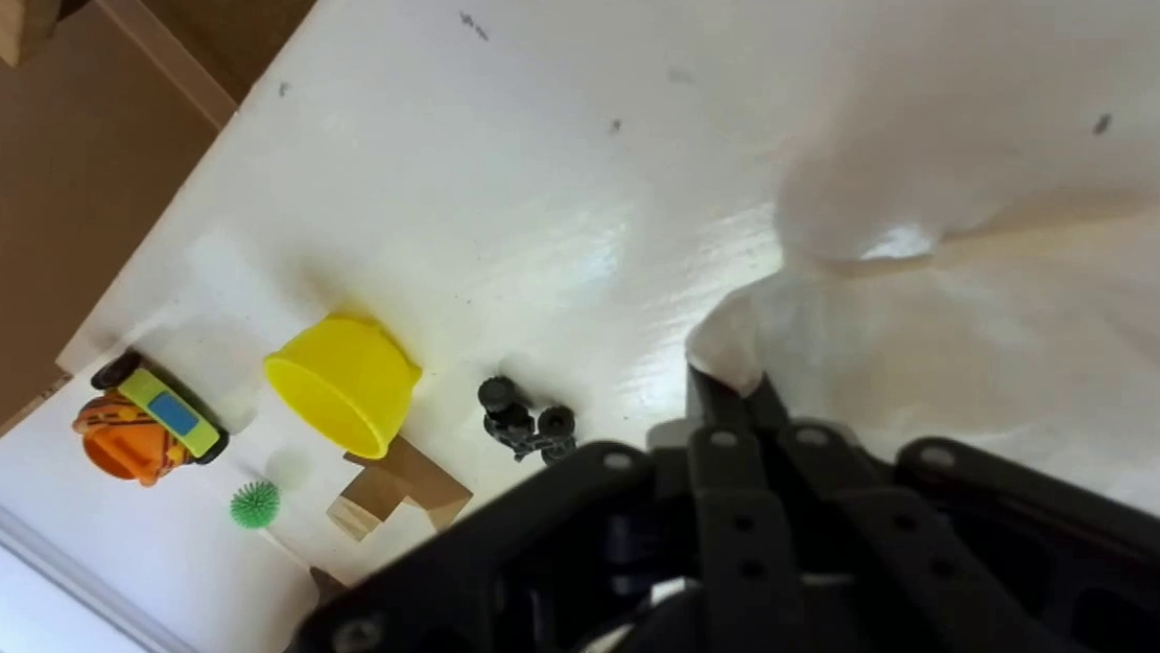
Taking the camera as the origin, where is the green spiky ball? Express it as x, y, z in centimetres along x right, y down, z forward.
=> (-27.9, 16.6, 63.4)
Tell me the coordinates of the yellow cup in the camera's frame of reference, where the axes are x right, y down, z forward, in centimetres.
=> (-9.2, 3.0, 28.7)
